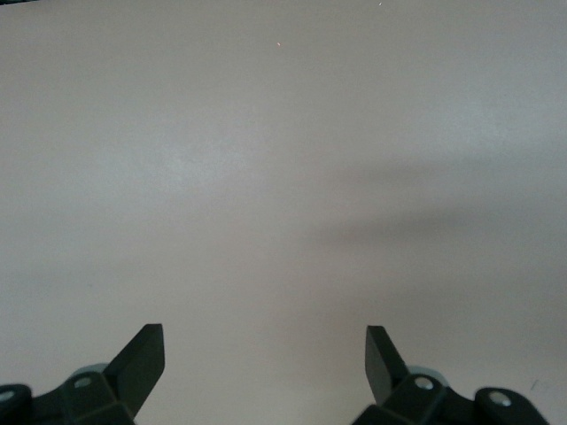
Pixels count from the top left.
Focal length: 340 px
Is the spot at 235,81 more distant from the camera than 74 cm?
no
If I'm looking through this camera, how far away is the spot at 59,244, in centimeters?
roughly 57.5 cm
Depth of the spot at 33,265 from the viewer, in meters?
roughly 0.584 m
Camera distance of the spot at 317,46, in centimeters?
roughly 50.5 cm
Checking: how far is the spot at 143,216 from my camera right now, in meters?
roughly 0.559 m
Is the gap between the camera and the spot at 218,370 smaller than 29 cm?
no
